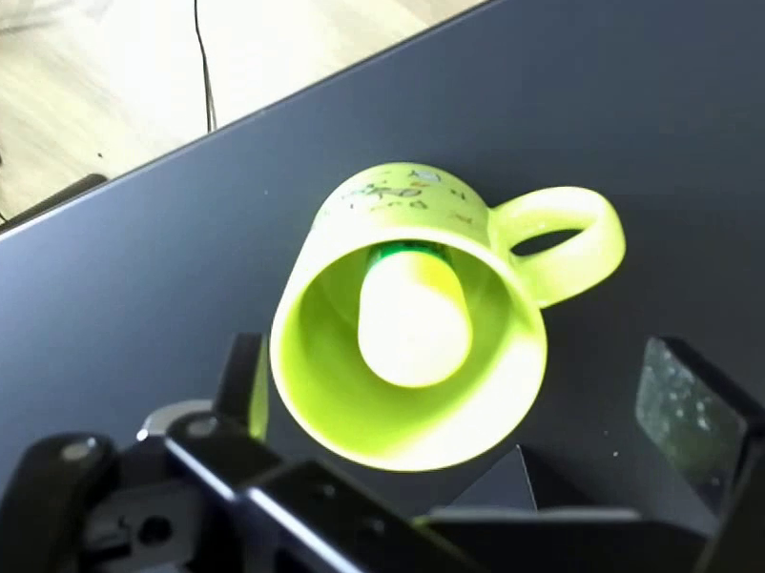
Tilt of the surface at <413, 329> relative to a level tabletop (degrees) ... 32°
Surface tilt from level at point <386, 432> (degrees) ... 75°
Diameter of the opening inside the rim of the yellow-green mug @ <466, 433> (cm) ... 7.8 centimetres
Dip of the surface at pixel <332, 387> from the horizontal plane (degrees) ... 86°
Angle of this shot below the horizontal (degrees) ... 68°
